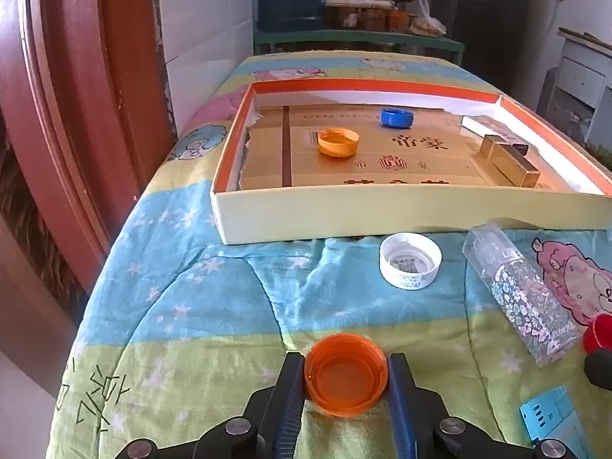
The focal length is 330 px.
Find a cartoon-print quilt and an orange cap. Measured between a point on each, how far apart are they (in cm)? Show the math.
Cartoon-print quilt: at (190, 323), depth ≈ 13.8 cm
Orange cap: at (347, 367), depth ≈ 12.4 cm
Gap in the image plane ≈ 7.2 cm
Depth gap = 13.8 − 12.4 = 1.4 cm
Distance = √(gap in the image plane² + depth gap²) = √(7.2² + 1.4²) = 7.3 cm
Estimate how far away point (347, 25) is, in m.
1.009
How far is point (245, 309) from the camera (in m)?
0.146
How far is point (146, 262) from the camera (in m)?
0.163
